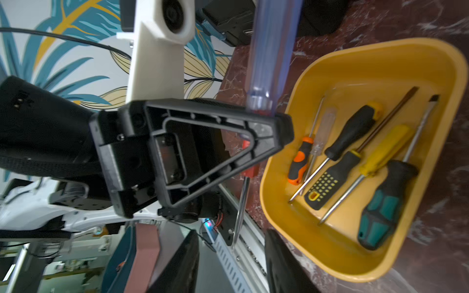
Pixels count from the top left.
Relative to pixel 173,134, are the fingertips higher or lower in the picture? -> Lower.
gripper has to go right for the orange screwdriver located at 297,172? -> Yes.
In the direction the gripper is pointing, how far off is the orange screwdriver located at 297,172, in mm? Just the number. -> 162
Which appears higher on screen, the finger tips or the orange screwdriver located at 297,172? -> The orange screwdriver located at 297,172.
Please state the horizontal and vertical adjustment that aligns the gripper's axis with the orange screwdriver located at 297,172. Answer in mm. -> 108 right, 72 down
